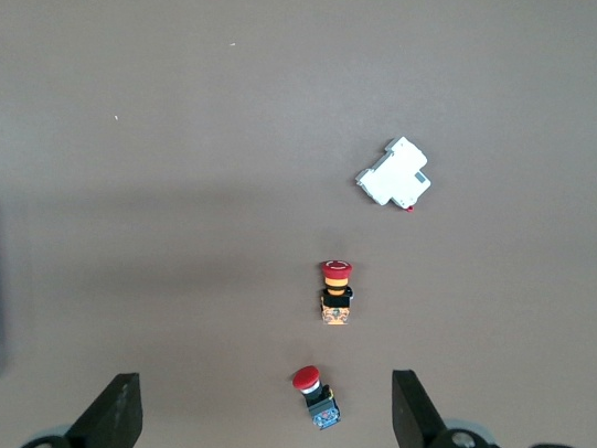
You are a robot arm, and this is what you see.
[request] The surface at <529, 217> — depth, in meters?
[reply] approximately 0.564 m
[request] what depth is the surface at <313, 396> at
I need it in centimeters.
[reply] approximately 56.5 cm
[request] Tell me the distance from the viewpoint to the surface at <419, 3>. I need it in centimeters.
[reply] approximately 51.2 cm
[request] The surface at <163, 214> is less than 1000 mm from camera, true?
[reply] yes
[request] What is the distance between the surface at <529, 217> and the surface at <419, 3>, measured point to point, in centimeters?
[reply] approximately 30.7 cm
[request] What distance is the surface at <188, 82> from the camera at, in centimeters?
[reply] approximately 51.5 cm
